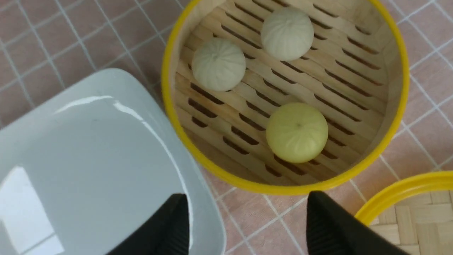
Teleop here, how wide is the yellow bun at (297, 132) so I can set the jaws? (Unit: centimetres) Answer in a sentence. The width across the yellow bun at (297, 132) works out to 5.2 cm.
